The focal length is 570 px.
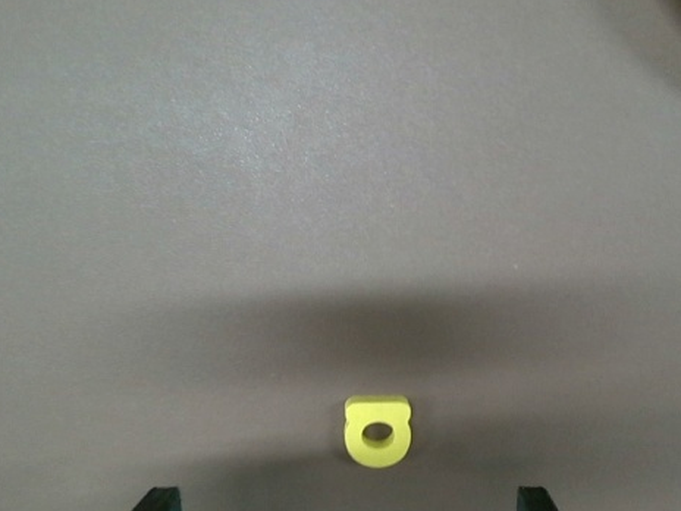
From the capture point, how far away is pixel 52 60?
0.205m

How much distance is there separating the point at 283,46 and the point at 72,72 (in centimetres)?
7.3

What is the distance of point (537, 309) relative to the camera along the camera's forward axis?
8.23 inches

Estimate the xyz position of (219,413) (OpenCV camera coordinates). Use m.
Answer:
(-0.045, 0.059, 0.213)

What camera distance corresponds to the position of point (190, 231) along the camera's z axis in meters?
0.209

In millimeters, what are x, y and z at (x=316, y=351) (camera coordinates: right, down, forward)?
(-9, 36, 211)

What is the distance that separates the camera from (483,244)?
0.208 meters

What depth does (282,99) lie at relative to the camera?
205 millimetres

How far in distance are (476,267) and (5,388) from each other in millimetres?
178

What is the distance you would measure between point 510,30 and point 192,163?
122mm

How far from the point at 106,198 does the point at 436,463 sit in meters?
0.156

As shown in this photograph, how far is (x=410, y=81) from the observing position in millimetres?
204

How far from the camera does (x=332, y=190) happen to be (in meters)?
0.207

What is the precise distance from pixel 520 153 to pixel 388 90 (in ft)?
0.174

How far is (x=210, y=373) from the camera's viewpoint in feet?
0.696

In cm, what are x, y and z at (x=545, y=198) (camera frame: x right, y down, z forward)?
(7.6, -2.1, 20.6)

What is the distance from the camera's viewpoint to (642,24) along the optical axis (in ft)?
0.660

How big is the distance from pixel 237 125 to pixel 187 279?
58mm
